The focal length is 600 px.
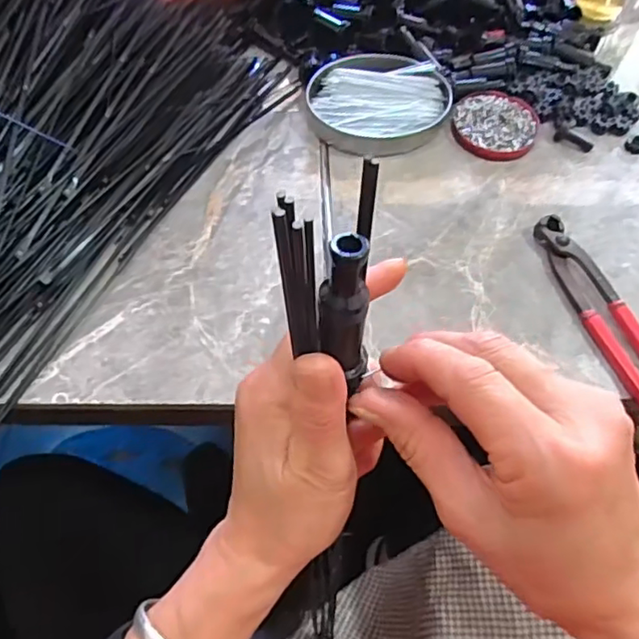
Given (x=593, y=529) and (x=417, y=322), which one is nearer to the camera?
(x=593, y=529)

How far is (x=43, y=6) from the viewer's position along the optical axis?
501mm

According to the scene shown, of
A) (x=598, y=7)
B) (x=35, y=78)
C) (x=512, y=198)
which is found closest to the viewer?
(x=35, y=78)

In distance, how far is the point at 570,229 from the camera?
0.537 metres

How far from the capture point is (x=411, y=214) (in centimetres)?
53.8

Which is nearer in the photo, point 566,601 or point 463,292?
point 566,601

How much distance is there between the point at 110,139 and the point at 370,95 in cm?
24.2

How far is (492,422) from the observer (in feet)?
0.654

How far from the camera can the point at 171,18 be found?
55.9cm

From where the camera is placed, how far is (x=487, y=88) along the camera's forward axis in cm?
59.9

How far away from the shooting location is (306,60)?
595 millimetres

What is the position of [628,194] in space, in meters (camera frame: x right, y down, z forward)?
(0.285, -0.115, 0.557)

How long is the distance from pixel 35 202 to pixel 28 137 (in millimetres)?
54

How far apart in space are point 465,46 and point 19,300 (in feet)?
1.617

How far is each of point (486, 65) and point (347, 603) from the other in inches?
22.57

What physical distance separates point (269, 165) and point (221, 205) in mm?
63

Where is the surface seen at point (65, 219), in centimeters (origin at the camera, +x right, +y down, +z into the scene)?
(-19.9, -7.8, 47.2)

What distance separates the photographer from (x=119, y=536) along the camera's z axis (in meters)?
0.652

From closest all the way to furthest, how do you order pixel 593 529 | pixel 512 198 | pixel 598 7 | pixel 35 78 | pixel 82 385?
1. pixel 593 529
2. pixel 82 385
3. pixel 35 78
4. pixel 512 198
5. pixel 598 7

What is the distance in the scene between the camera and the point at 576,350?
47.4 centimetres

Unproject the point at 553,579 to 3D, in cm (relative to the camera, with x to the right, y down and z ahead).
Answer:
(7.8, 8.7, 20.3)

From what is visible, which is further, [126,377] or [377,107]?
[377,107]

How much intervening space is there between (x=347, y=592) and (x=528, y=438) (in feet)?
1.709
